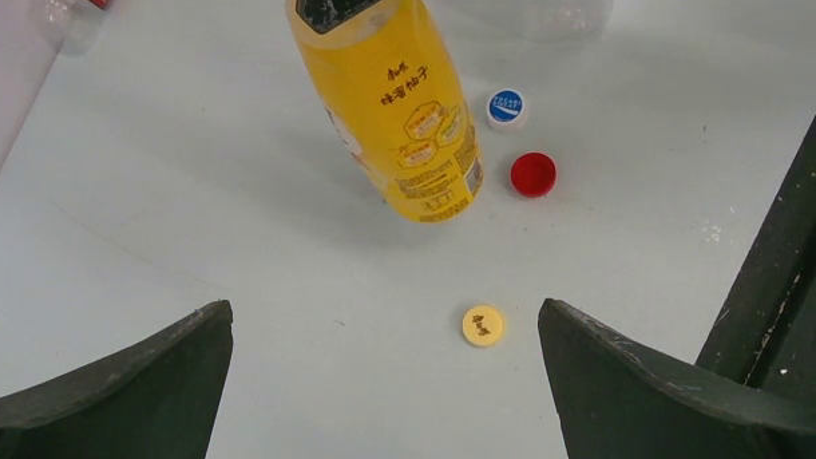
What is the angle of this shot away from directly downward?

21°

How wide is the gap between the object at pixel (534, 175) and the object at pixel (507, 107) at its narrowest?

1 in

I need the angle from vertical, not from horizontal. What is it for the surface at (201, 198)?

90°

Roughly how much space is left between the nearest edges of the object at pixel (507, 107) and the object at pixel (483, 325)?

5 in

